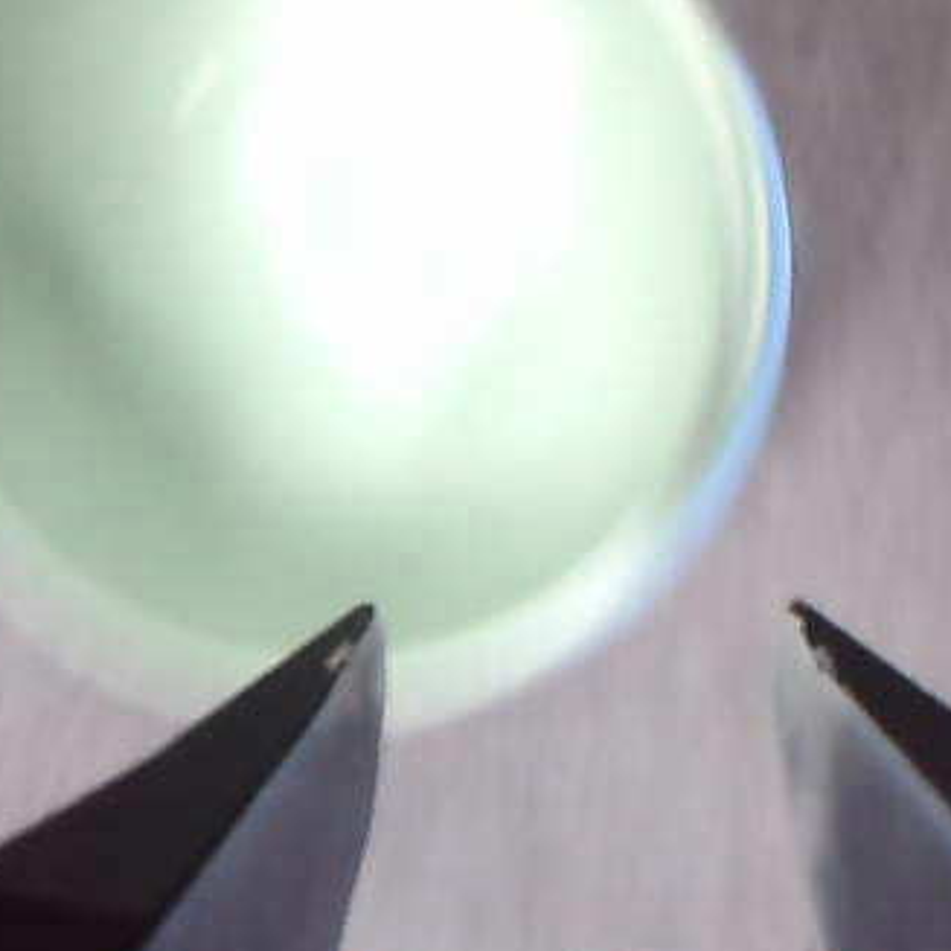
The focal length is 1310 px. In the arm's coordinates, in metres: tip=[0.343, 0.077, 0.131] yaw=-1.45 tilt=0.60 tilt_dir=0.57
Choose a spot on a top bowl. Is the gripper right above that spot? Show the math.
Top bowl: at (318, 187)
Spot straight below the gripper: (755, 626)
Gap right in the picture ≈ -0.081 m
Gap up in the picture ≈ 0.082 m
Picture right, in the arm's axes = (cos(yaw), sin(yaw)) = (cos(-1.45), sin(-1.45)) = (0.121, -0.993)
Picture up, in the arm's axes = (-sin(yaw), cos(yaw)) = (0.993, 0.121)
Move = gap right · picture right + gap up · picture up = -0.081 · (0.121, -0.993) + 0.082 · (0.993, 0.121) = (0.072, 0.090) m
New position = tip + move = (0.343, 0.077) + (0.072, 0.090) = (0.415, 0.167) m
Length of the move = √(0.072² + 0.090²) = 0.115 m
Lined up (within 0.02 m)? 0.115 ≥ 0.02, so no
